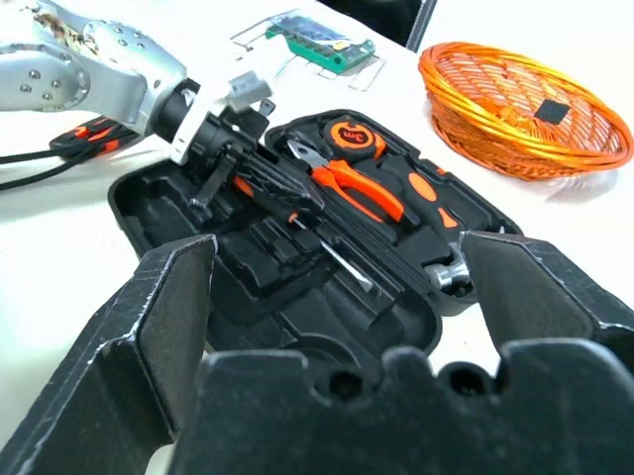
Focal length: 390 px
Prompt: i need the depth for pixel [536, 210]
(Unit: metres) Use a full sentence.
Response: The distance from the camera to pixel [536, 210] is 0.429 metres.

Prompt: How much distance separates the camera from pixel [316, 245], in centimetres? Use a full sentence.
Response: Pixel [316, 245] appears at a camera distance of 29.3 centimetres.

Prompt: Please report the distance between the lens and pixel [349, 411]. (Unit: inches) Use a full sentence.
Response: Pixel [349, 411] is at a depth of 2.0 inches.

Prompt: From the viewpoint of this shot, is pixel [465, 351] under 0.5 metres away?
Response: yes

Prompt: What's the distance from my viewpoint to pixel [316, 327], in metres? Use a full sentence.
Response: Pixel [316, 327] is at a depth of 0.249 metres.

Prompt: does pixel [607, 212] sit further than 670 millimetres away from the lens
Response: no

